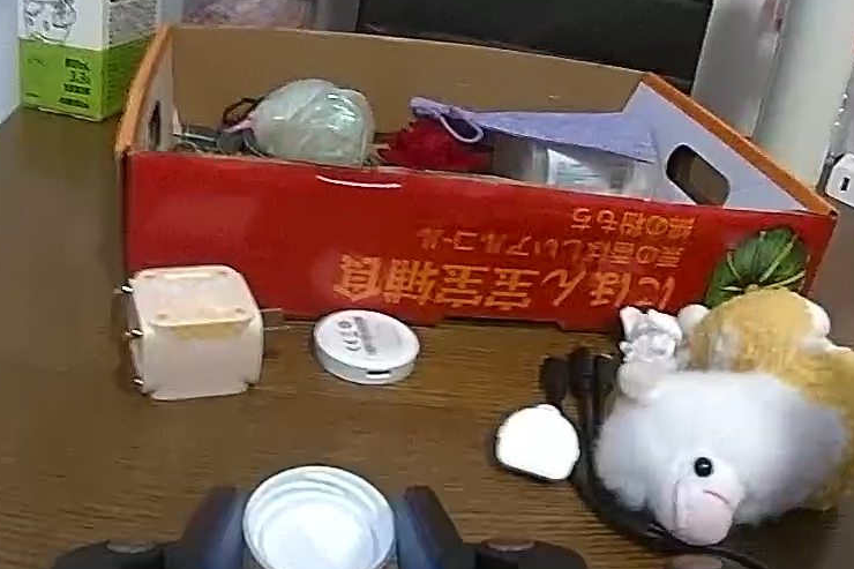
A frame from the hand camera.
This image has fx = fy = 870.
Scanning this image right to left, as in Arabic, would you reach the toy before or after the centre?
Before.

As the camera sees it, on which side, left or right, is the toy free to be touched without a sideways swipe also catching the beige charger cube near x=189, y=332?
Right.

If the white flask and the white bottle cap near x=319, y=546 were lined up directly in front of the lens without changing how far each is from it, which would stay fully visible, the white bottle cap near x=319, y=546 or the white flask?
The white bottle cap.

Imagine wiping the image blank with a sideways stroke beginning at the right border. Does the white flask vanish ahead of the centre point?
Yes.

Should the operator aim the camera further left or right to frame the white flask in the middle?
Right.

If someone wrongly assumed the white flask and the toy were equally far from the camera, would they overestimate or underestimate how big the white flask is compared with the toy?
Underestimate.

